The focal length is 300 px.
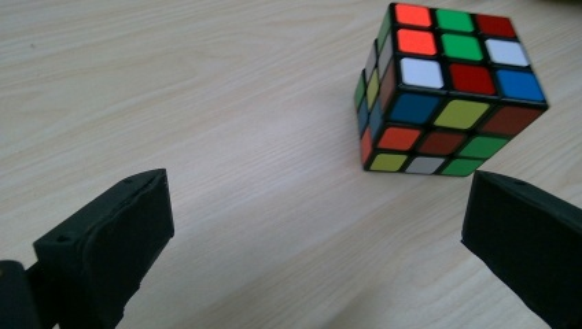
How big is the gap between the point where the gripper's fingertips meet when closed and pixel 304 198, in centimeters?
3.4

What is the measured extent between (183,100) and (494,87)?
153 mm

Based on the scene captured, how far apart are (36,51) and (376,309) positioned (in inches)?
9.75

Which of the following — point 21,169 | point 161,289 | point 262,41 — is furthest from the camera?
point 262,41

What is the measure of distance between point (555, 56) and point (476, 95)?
0.168 m

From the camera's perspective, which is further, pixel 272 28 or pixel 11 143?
pixel 272 28

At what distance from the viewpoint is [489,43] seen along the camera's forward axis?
12.3 centimetres

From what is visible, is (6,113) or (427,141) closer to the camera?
(427,141)

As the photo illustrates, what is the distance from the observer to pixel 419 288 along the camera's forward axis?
0.417 feet

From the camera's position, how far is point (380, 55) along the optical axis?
13.6 centimetres

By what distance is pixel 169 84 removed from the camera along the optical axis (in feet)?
0.589

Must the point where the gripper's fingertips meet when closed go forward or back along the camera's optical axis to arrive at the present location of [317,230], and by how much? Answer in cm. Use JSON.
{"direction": "forward", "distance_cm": 2.5}

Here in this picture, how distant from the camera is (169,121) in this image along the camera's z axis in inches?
6.51

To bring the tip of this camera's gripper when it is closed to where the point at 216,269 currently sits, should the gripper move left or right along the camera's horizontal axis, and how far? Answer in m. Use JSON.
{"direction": "left", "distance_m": 0.042}

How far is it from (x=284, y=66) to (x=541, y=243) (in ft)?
0.532

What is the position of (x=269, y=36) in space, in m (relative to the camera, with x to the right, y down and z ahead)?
(-0.015, -0.090, 0.208)

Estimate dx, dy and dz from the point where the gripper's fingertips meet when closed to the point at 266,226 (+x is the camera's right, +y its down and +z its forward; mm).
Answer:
(-21, 21, 24)

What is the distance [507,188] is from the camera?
0.075m

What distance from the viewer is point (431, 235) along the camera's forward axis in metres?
0.140

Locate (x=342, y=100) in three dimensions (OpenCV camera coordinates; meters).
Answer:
(0.031, -0.039, 0.180)

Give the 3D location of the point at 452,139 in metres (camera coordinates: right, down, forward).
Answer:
(0.070, -0.011, 0.128)

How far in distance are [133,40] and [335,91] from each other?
0.457ft

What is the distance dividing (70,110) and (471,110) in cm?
20.0

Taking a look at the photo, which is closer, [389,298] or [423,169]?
[389,298]

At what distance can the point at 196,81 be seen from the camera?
0.596 ft

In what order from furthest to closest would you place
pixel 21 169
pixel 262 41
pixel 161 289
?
pixel 262 41
pixel 21 169
pixel 161 289

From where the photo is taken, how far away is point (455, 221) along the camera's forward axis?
0.144 metres
